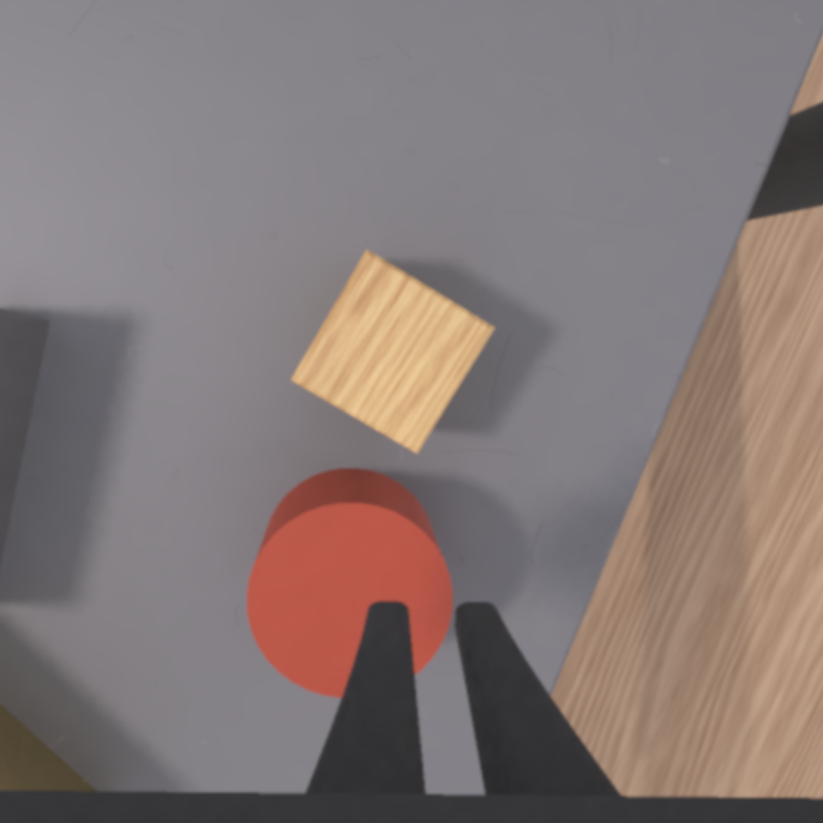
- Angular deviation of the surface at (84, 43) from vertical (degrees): 90
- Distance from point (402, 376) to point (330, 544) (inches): 1.6
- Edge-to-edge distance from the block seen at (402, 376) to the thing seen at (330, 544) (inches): 0.6
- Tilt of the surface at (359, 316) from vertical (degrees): 90
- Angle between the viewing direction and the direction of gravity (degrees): 10
